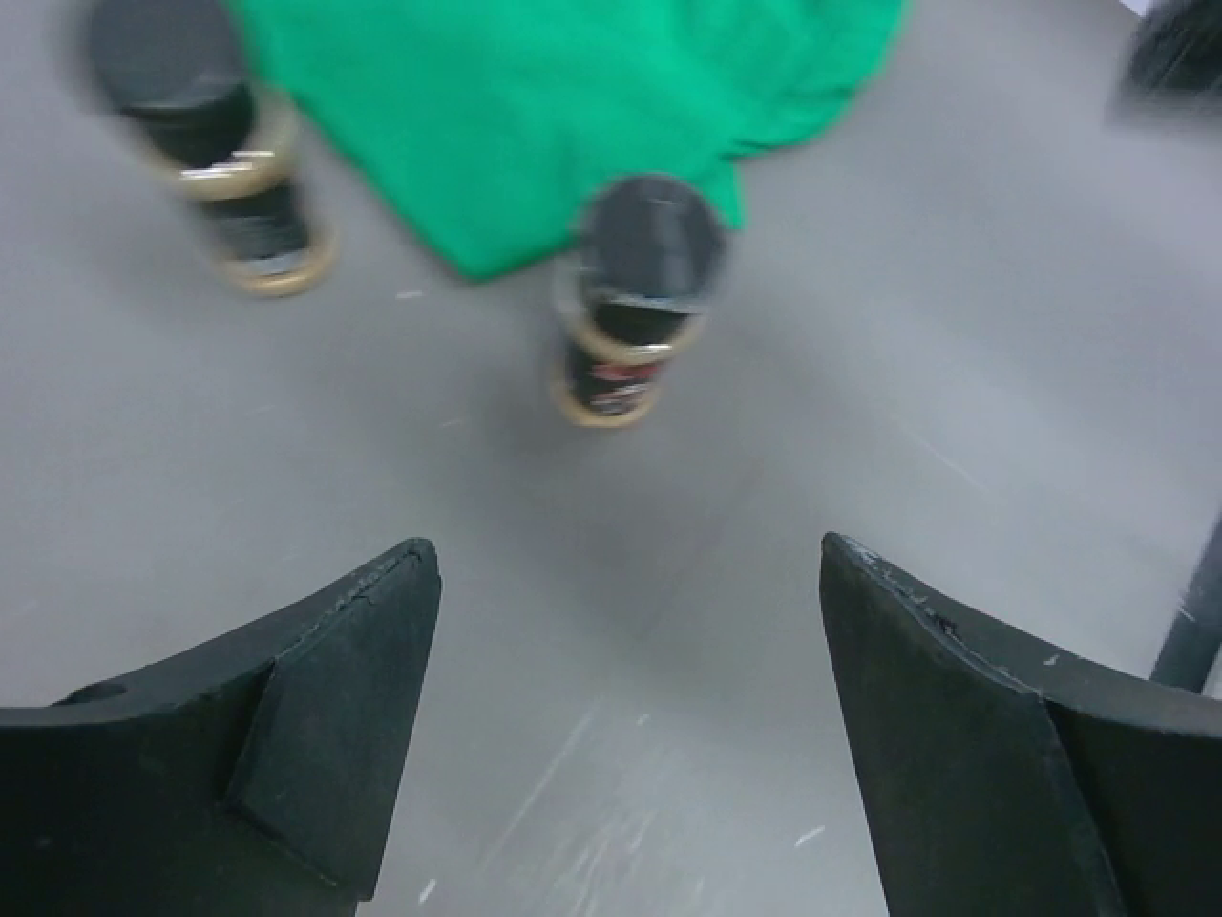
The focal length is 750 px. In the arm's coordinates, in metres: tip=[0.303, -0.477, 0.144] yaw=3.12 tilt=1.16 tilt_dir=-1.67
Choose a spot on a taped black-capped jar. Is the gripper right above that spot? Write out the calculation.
Taped black-capped jar: at (167, 62)
Going straight down, the gripper lands at: (570, 607)
Offset right in the picture ≈ -0.106 m
Offset up in the picture ≈ 0.112 m
Picture right, in the arm's axes = (cos(yaw), sin(yaw)) = (cos(3.12), sin(3.12)) = (-1.000, 0.022)
Picture up, in the arm's axes = (-sin(yaw), cos(yaw)) = (-0.022, -1.000)
Move = offset right · picture right + offset up · picture up = -0.106 · (-1.000, 0.022) + 0.112 · (-0.022, -1.000) = (0.104, -0.114) m
New position = tip + move = (0.303, -0.477) + (0.104, -0.114) = (0.407, -0.591) m
Length of the move = √(0.104² + (-0.114)²) = 0.154 m
Lined up (within 0.02 m)? 0.154 ≥ 0.02, so no
